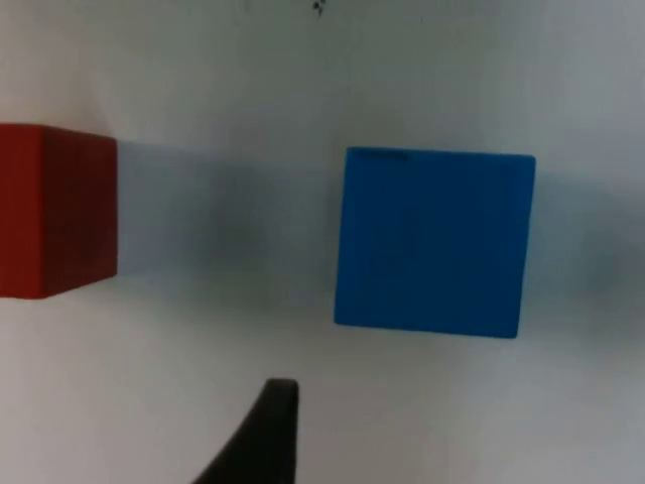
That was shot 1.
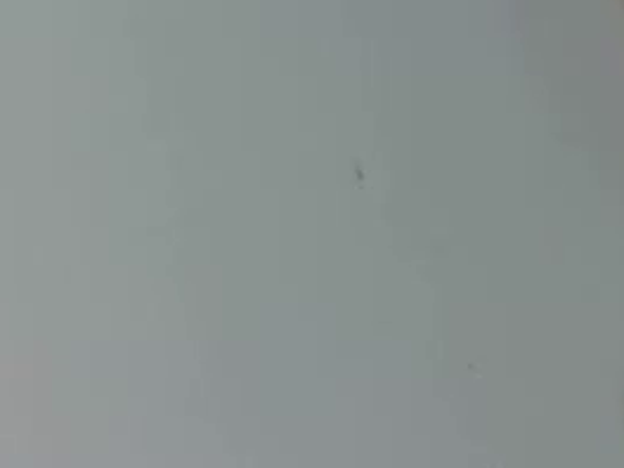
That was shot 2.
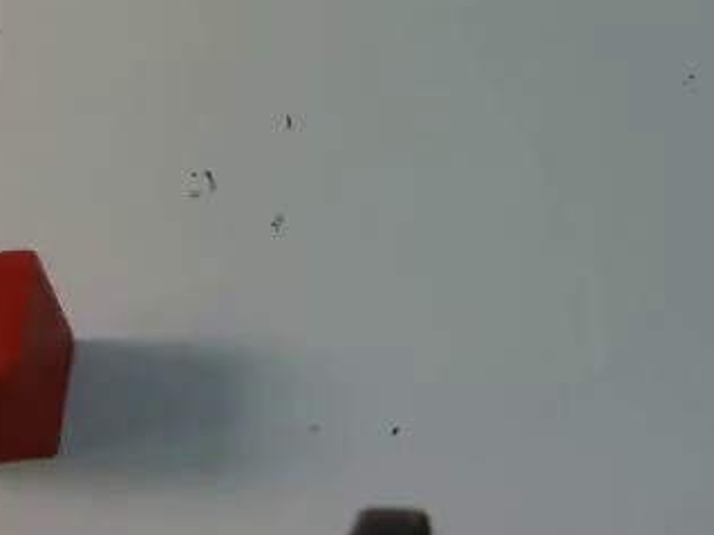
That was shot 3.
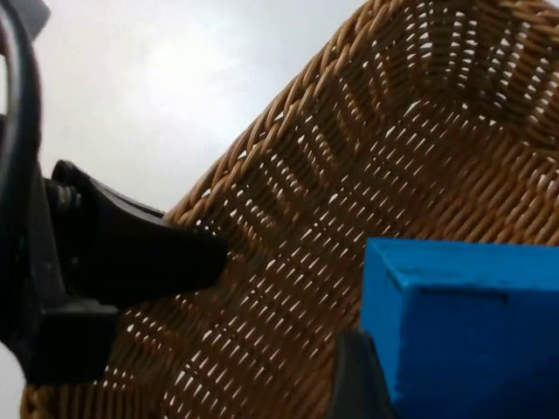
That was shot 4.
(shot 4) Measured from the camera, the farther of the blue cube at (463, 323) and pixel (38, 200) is pixel (38, 200).
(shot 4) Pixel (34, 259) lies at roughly 13.9 centimetres from the camera.
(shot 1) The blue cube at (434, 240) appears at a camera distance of 16.4 centimetres.
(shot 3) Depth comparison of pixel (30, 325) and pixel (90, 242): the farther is pixel (90, 242).
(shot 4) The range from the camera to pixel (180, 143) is 46.1 centimetres.
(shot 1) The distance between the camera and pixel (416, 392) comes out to 22.1 centimetres.
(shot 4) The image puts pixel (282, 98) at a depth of 23.7 centimetres.
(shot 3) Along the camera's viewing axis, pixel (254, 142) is 55.2 centimetres out.
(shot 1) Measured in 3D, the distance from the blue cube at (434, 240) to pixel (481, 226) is 1.3 centimetres.
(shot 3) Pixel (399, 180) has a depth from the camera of 53.1 centimetres.
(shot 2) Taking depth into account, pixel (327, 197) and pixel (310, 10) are 7.8 centimetres apart.
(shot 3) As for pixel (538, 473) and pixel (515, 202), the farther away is pixel (515, 202).
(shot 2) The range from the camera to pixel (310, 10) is 52.6 centimetres.
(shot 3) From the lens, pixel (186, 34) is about 59.8 centimetres away.
